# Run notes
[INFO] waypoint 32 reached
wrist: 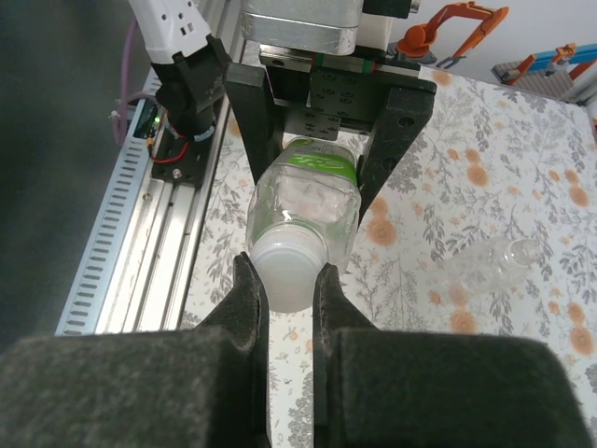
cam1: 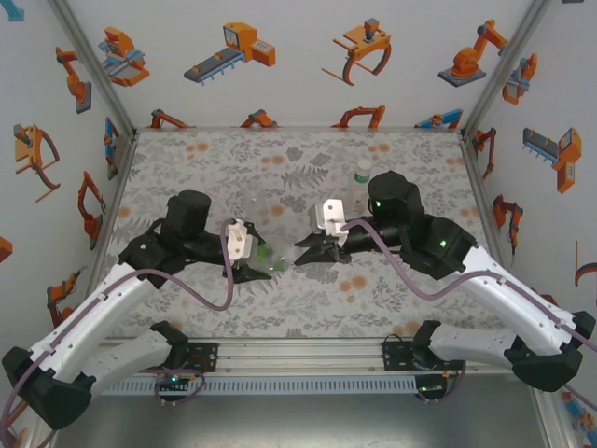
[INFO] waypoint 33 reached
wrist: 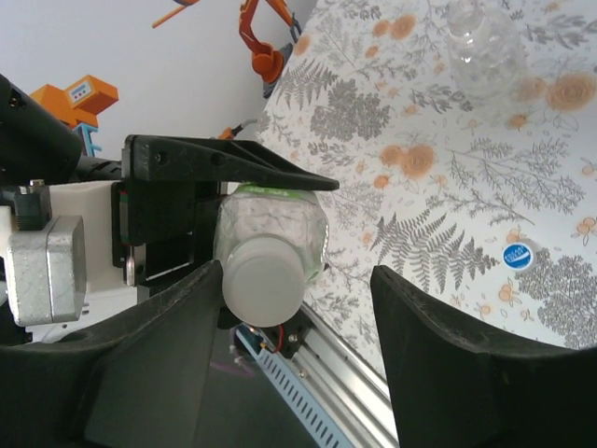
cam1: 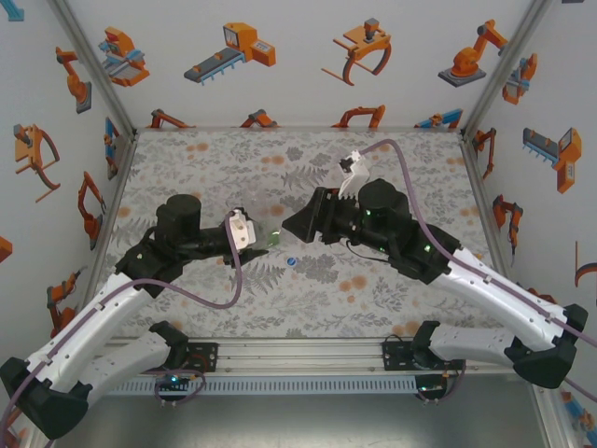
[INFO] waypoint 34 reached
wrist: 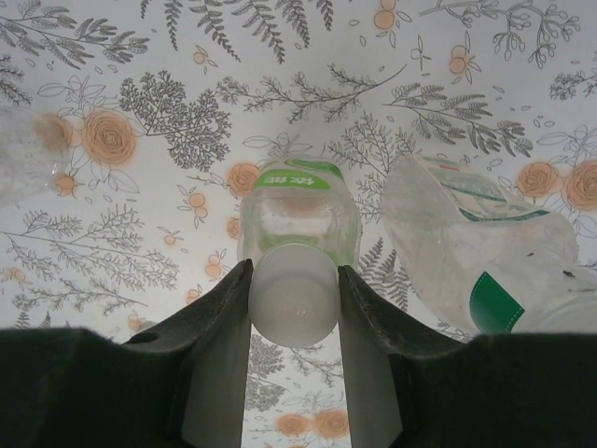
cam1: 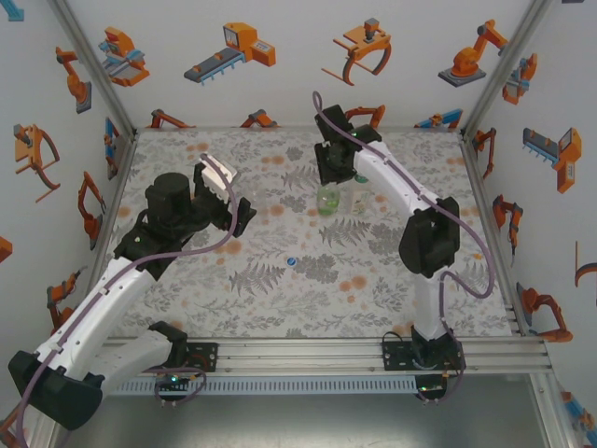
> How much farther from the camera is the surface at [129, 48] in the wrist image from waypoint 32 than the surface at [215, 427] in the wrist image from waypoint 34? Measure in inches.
12.9 inches
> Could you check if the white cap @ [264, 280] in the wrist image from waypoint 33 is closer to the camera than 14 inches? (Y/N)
Y
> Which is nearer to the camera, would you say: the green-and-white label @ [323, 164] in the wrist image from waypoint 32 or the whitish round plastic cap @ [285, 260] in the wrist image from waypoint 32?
the whitish round plastic cap
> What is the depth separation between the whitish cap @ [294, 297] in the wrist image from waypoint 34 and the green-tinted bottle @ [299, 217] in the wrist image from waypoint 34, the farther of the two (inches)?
1.6 inches
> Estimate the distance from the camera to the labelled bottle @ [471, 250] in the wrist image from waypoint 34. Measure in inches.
5.6 inches
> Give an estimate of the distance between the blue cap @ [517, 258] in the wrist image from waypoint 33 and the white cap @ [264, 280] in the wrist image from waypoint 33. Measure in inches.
12.8 inches
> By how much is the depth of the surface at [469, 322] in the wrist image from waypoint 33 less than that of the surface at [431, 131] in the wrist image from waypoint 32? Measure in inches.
22.0 inches
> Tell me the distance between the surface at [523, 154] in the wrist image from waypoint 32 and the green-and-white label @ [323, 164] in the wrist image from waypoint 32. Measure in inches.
24.6 inches
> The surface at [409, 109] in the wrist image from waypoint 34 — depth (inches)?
10.1 inches
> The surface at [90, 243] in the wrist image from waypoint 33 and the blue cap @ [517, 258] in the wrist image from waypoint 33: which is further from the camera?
the blue cap @ [517, 258] in the wrist image from waypoint 33
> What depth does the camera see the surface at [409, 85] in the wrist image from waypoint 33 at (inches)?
20.3 inches
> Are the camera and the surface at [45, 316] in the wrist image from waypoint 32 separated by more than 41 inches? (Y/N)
N
